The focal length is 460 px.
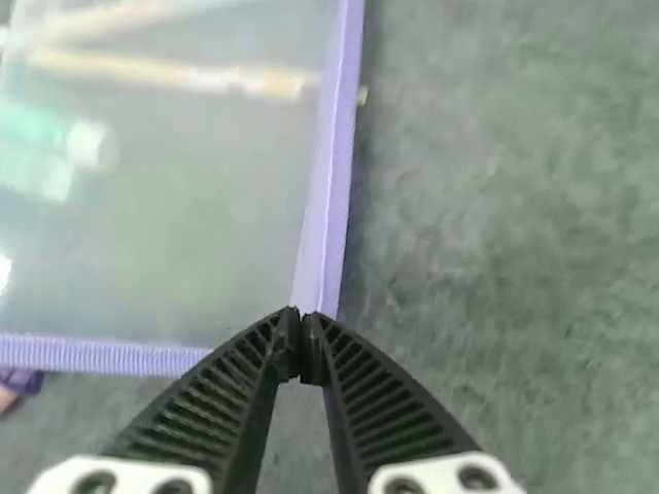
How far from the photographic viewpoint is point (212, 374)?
4.03 inches

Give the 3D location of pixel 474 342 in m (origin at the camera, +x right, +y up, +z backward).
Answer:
(0.056, -0.039, -0.193)

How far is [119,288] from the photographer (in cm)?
18.5

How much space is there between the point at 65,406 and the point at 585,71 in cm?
26.9

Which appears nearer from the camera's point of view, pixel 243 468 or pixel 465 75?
pixel 243 468

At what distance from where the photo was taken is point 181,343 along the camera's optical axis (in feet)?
0.599

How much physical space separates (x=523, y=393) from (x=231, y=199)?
145mm

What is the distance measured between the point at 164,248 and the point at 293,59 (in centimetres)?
10.2

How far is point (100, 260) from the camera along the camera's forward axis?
0.186m

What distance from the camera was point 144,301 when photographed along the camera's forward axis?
185mm

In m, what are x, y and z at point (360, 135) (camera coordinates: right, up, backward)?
(0.009, 0.050, -0.206)

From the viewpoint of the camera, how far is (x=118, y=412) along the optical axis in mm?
177

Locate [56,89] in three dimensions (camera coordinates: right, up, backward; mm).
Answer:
(-121, 68, -198)

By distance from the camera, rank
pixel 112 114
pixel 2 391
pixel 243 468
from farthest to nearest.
pixel 112 114
pixel 2 391
pixel 243 468

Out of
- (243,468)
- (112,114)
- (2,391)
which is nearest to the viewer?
(243,468)

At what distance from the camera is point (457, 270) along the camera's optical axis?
0.198m

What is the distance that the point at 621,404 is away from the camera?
0.193 m

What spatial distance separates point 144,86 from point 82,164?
4.2 centimetres

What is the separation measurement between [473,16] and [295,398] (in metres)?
0.194

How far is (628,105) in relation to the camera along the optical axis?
222 mm

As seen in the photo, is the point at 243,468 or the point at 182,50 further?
the point at 182,50

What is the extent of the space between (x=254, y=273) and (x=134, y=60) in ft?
0.356

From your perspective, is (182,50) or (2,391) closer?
(2,391)
